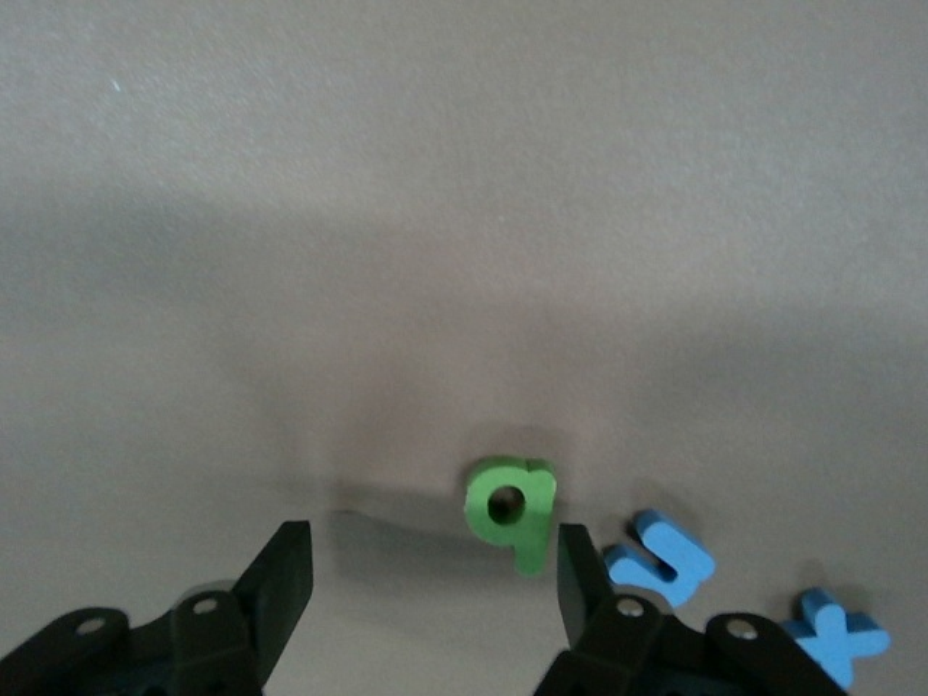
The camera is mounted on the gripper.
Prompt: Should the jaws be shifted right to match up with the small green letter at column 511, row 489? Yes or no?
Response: yes

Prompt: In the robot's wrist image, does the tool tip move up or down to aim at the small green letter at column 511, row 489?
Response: Up, as the camera sees it.

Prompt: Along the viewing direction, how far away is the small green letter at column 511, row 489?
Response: Looks like 156mm.

